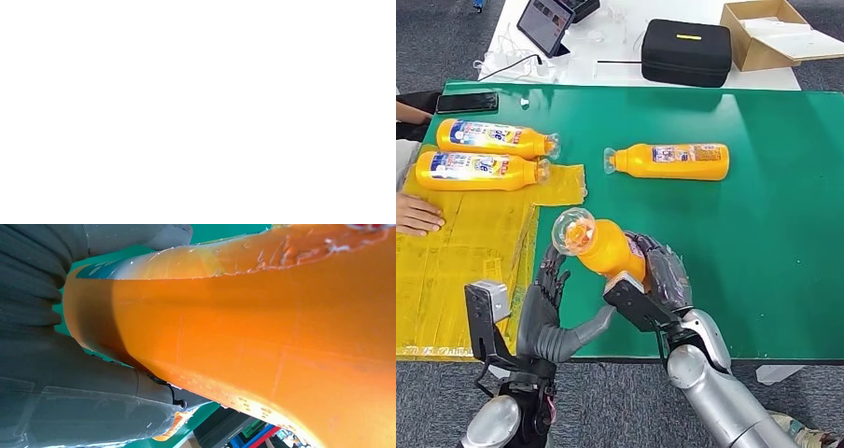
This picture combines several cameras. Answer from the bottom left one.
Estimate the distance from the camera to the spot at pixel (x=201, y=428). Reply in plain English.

Roughly 734 millimeters.

